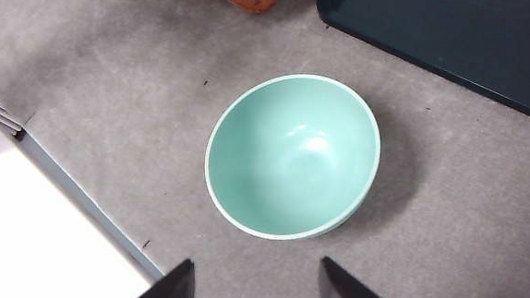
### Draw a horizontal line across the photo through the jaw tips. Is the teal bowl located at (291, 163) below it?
No.

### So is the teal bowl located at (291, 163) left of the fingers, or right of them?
Should be right.

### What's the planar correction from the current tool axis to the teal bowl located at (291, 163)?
It's 2.9 centimetres right and 4.2 centimetres down.

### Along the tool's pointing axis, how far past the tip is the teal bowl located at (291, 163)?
Approx. 20.9 centimetres.

